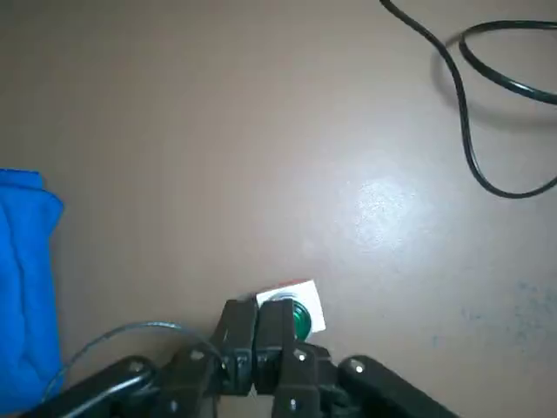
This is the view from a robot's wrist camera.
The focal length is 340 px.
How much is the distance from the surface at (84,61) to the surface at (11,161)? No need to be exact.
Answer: 10 cm
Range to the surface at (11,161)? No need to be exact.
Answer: 28 cm
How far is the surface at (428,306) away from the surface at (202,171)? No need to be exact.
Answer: 20 cm
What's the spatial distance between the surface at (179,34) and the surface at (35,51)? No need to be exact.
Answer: 13 cm
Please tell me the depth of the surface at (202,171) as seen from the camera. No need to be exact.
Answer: 26 cm
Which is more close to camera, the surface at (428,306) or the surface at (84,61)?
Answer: the surface at (428,306)
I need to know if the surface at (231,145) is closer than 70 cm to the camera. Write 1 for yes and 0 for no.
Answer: 1
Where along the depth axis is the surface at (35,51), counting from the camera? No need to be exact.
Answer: 28 cm
